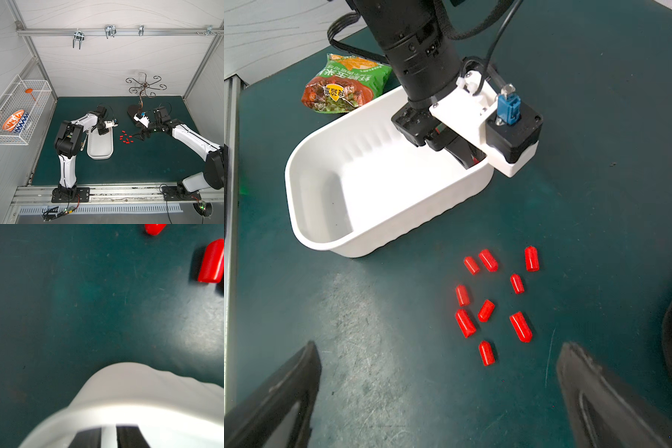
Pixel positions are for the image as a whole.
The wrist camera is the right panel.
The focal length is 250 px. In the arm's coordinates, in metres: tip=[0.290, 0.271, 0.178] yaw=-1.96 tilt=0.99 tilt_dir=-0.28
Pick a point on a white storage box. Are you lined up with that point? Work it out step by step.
White storage box: pixel (319, 217)
Going straight down, the gripper lands at: (464, 369)
Offset right in the picture ≈ -0.177 m
Offset up in the picture ≈ 0.158 m
Picture right, in the arm's axes = (cos(yaw), sin(yaw)) = (cos(-1.96), sin(-1.96)) = (-0.379, -0.925)
Picture up, in the arm's axes = (-sin(yaw), cos(yaw)) = (0.925, -0.379)
Move = offset right × picture right + offset up × picture up = -0.177 × (-0.379, -0.925) + 0.158 × (0.925, -0.379) = (0.213, 0.104) m
Goal = tip + move = (0.290, 0.271) + (0.213, 0.104) = (0.503, 0.375) m
Length of the move = √(0.213² + 0.104²) = 0.237 m
Lined up (within 0.02 m)? 0.237 ≥ 0.02, so no
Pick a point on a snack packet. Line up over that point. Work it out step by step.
Snack packet: pixel (341, 89)
Going straight down, the gripper lands at: (464, 369)
Offset right in the picture ≈ -0.170 m
Offset up in the picture ≈ 0.354 m
Picture right, in the arm's axes = (cos(yaw), sin(yaw)) = (cos(-1.96), sin(-1.96)) = (-0.379, -0.925)
Picture up, in the arm's axes = (-sin(yaw), cos(yaw)) = (0.925, -0.379)
Move = offset right × picture right + offset up × picture up = -0.170 × (-0.379, -0.925) + 0.354 × (0.925, -0.379) = (0.392, 0.023) m
Goal = tip + move = (0.290, 0.271) + (0.392, 0.023) = (0.682, 0.294) m
Length of the move = √(0.392² + 0.023²) = 0.393 m
Lined up already (within 0.02 m)? 0.393 ≥ 0.02, so no
